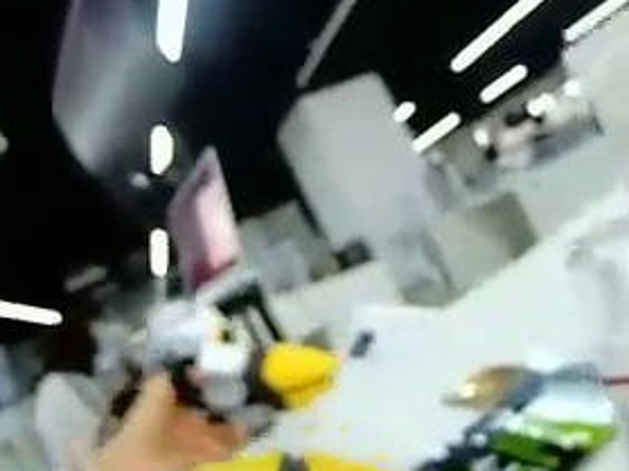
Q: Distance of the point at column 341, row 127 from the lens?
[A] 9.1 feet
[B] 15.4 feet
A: [B]
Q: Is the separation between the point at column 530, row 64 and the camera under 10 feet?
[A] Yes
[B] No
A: [B]
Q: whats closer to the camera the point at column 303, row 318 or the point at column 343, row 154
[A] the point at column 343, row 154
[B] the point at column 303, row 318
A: [B]
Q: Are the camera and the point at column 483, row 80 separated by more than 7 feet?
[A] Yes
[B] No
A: [A]
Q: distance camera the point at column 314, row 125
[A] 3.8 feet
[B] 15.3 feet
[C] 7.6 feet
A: [B]
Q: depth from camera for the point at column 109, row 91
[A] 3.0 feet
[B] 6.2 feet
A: [A]
